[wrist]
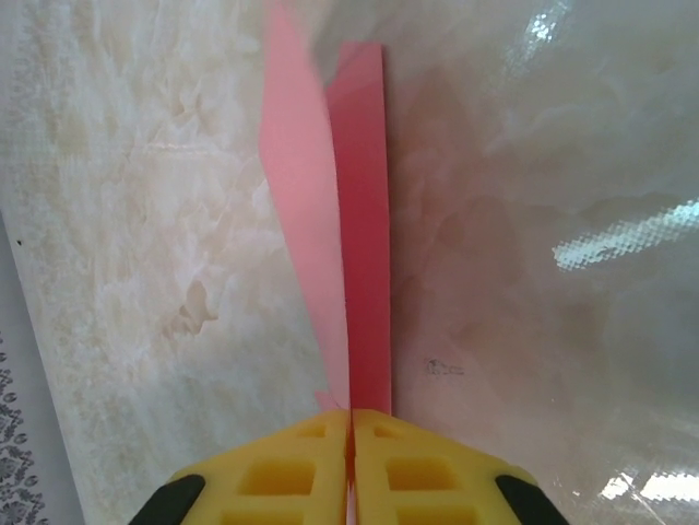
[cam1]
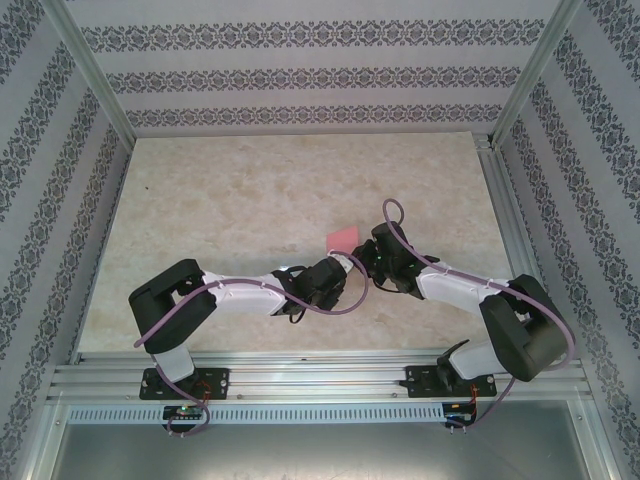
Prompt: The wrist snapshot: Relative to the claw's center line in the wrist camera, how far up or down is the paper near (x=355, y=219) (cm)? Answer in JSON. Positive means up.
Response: {"up_cm": 2.4}

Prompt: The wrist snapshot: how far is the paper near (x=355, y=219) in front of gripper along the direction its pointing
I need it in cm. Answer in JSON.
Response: {"result_cm": 6.7}

